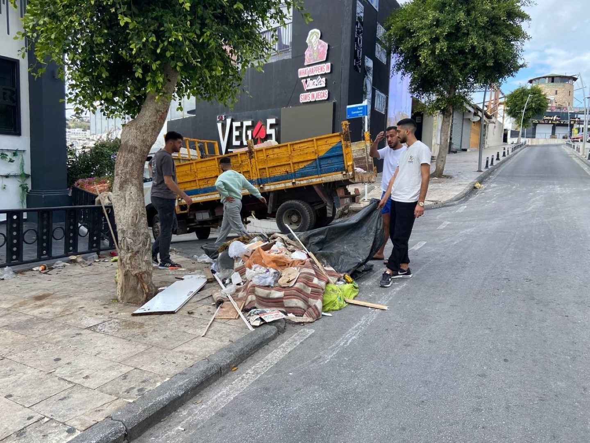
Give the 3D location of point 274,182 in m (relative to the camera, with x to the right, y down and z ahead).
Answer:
(-0.46, -0.90, 9.73)

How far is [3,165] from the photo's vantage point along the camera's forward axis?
994 centimetres

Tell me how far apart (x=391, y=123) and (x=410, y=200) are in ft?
57.4

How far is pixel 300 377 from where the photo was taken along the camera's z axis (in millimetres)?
3234

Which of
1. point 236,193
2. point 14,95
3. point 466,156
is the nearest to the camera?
point 236,193

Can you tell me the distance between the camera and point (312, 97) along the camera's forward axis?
16.7 m

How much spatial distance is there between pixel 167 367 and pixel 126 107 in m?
3.33

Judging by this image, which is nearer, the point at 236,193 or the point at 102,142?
the point at 236,193

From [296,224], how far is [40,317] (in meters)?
6.07

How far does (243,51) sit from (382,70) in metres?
16.3

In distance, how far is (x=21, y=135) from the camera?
33.4ft

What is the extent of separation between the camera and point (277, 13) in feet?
16.9

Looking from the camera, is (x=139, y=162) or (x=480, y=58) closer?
(x=139, y=162)

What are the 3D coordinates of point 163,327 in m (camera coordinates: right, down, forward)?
(-1.27, 1.03, 4.10)

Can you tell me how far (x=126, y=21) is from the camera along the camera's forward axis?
3867 millimetres

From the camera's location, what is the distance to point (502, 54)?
16438mm

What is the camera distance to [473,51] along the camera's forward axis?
16672 mm

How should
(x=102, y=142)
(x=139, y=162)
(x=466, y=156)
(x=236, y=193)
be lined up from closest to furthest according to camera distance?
(x=139, y=162), (x=236, y=193), (x=102, y=142), (x=466, y=156)

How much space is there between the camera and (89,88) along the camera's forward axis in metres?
4.77

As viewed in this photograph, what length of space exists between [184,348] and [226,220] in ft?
13.0

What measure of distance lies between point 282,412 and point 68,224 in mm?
5413

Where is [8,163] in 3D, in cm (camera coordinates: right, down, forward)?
(-675, -137, 1001)

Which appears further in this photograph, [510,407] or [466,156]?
[466,156]
